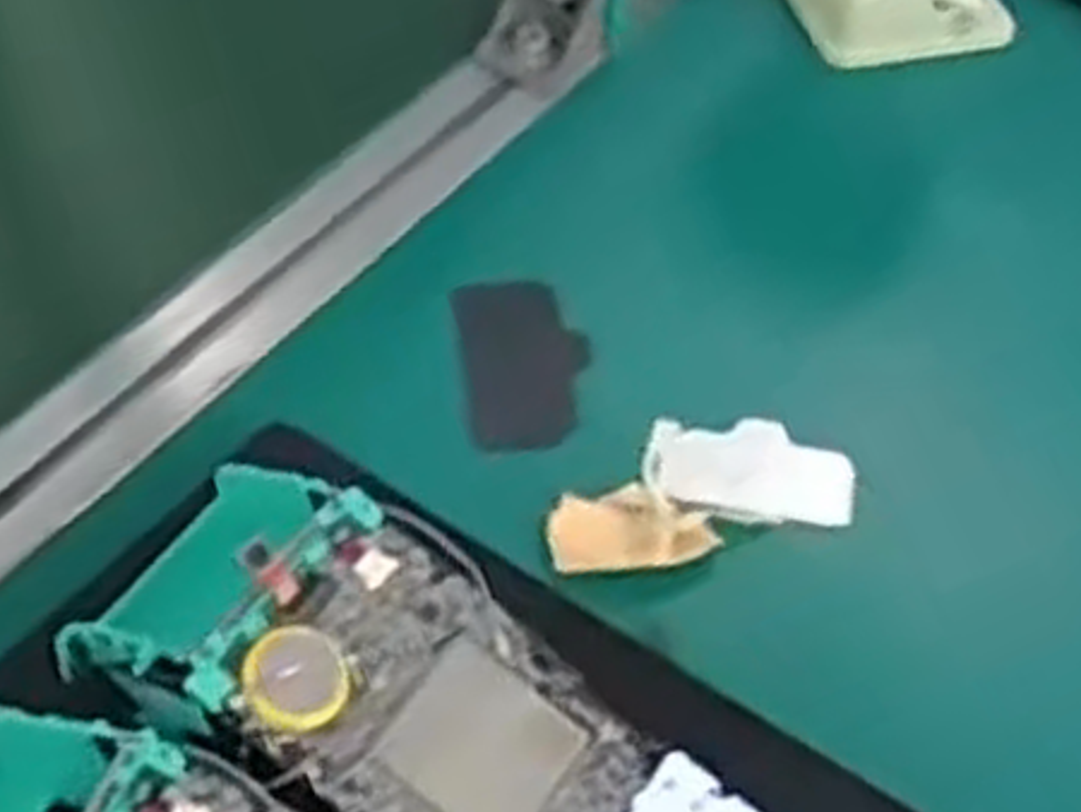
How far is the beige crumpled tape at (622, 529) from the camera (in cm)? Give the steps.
Edge pixels: (544, 541), (717, 529)
Physical span: about 5.0 cm
Span in pixels = sqrt((717 - 544)^2 + (541 - 529)^2) = 173 px
Focal length: about 1800 px
Distance from the camera = focal length * physical span / span in pixels = 1800 * 5.0 / 173 = 52.0 cm
